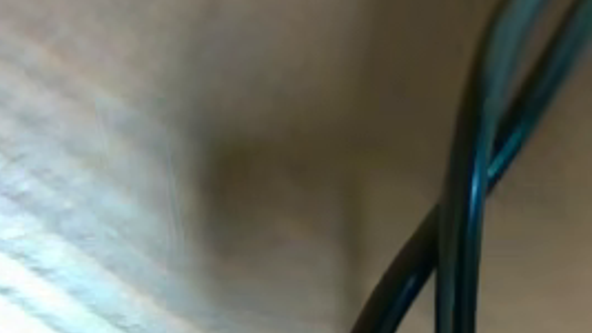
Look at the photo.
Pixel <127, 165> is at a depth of 14 cm.
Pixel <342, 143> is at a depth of 15 cm.
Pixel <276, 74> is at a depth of 15 cm.
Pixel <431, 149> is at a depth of 15 cm.
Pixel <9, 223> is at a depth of 14 cm.
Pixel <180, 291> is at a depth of 15 cm.
